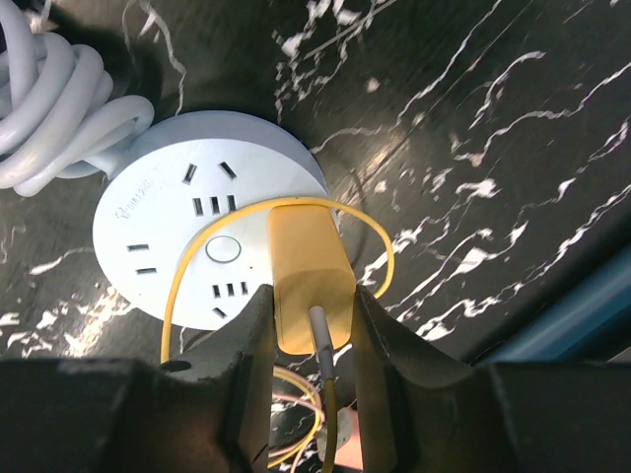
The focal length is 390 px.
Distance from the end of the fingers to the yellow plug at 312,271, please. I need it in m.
Estimated at 0.030m.
